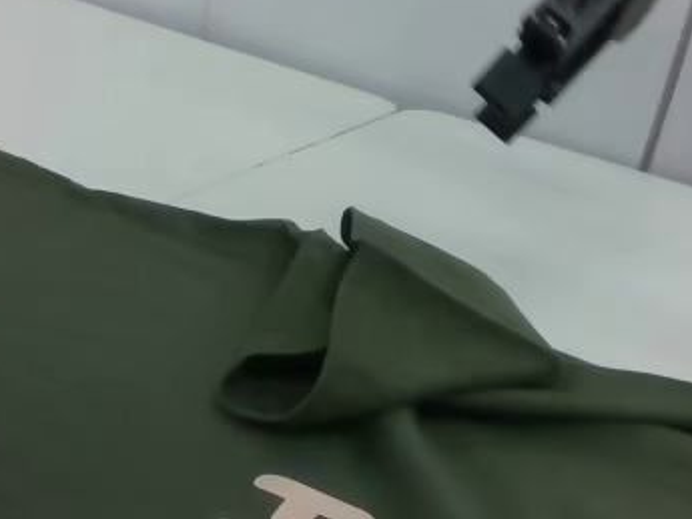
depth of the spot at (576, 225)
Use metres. 0.749
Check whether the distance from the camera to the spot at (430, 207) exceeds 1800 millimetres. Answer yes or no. no
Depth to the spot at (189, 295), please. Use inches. 22.0
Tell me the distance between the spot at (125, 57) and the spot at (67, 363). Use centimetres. 47.2
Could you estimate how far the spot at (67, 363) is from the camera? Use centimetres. 48.3
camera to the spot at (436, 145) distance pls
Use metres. 0.847
